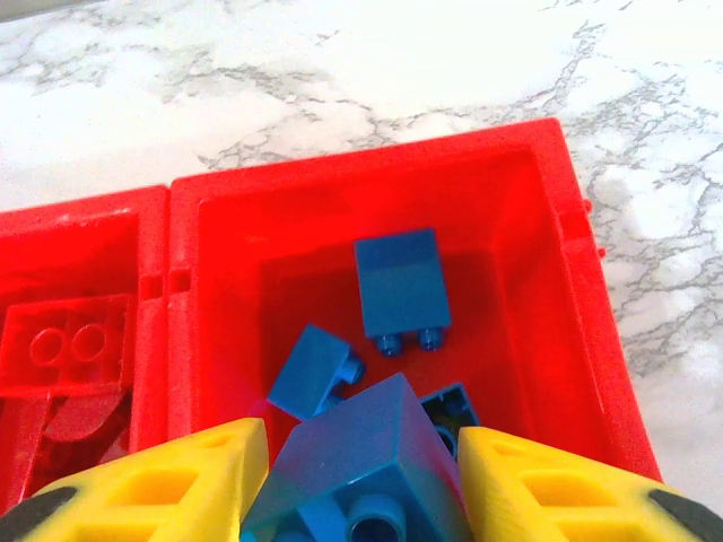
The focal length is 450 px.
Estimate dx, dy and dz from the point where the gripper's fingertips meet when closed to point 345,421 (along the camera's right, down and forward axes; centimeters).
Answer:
(-0.4, -0.5, 0.2)

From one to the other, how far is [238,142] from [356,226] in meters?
0.11

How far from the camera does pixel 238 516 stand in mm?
74

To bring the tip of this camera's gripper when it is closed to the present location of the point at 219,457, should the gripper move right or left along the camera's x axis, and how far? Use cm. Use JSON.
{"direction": "left", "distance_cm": 2.4}

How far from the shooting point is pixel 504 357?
18.2 cm

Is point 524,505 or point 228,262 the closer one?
point 524,505

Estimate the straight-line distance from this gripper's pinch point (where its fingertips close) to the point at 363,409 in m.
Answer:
0.008

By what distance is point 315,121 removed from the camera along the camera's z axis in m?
0.23

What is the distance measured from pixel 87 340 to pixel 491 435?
0.456 feet

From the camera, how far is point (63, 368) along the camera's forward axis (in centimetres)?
15.1

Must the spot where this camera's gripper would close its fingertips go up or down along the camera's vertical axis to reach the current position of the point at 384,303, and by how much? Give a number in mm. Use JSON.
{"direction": "up", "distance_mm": 26}

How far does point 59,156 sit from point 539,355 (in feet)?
0.88

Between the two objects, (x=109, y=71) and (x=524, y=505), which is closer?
(x=524, y=505)

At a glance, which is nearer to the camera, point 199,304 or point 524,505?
point 524,505

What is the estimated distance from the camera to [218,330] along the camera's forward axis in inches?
5.37

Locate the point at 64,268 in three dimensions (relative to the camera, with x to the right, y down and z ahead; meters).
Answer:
(-0.111, -0.002, 0.164)

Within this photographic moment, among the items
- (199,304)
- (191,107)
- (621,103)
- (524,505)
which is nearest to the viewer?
(524,505)

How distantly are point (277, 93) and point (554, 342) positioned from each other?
0.19 meters

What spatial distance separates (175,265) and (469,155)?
3.59 inches

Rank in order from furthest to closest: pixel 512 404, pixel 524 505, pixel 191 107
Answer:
pixel 191 107 → pixel 512 404 → pixel 524 505

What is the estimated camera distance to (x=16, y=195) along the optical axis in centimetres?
24.6

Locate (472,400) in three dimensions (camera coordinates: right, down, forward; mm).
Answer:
(45, 51, 180)

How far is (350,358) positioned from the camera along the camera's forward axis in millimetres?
166

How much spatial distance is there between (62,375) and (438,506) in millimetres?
137

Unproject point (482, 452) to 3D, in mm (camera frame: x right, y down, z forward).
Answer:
(21, 31, 77)

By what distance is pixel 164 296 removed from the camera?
0.13 m

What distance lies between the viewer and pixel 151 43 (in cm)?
26.5
